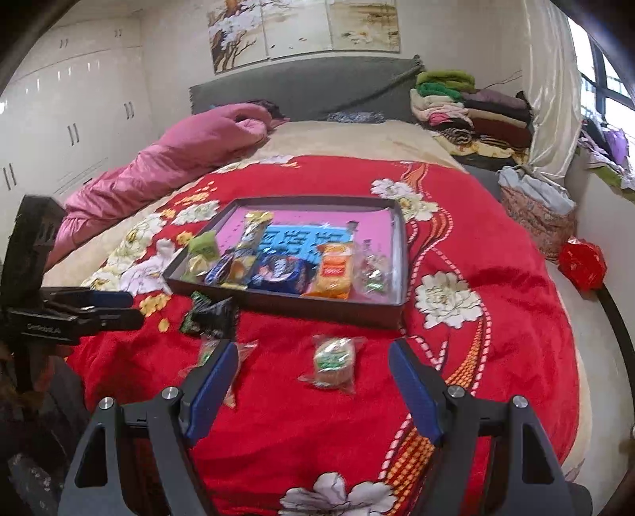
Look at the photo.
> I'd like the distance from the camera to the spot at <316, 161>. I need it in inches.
25.7
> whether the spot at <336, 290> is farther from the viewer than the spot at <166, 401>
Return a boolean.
true
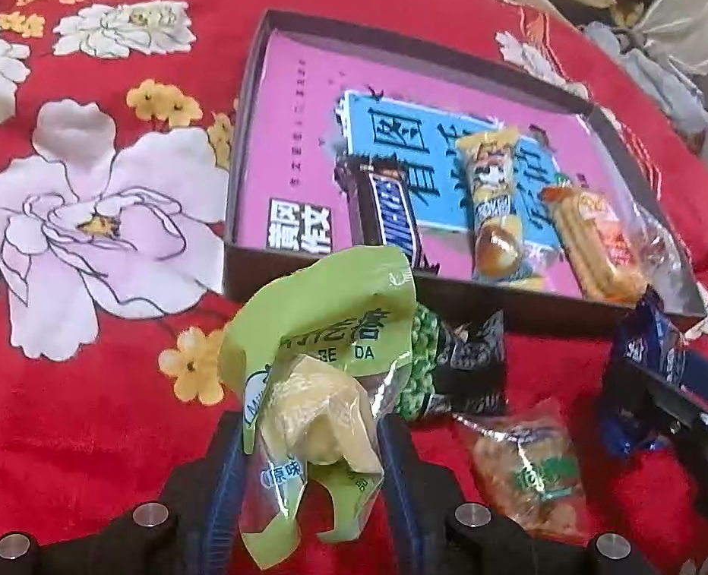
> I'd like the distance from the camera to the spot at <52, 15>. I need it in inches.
10.0
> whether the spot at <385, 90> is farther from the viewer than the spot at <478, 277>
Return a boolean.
true
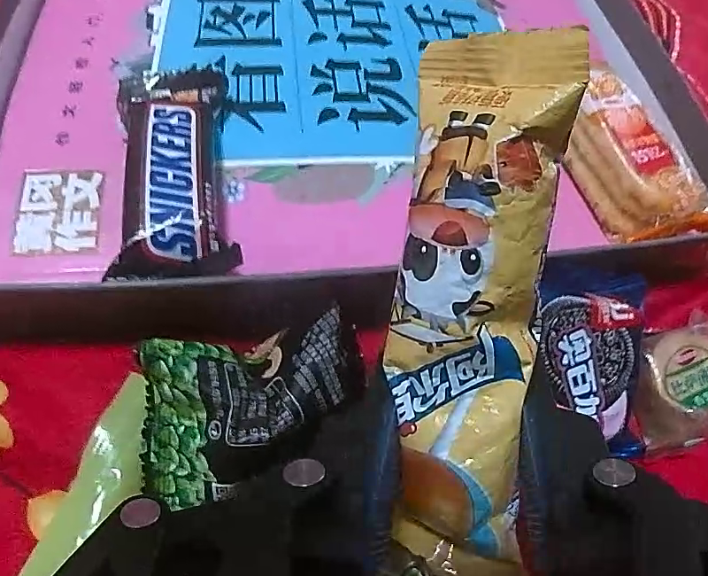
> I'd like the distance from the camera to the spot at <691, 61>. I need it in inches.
10.7
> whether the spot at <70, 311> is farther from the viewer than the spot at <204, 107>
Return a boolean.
false
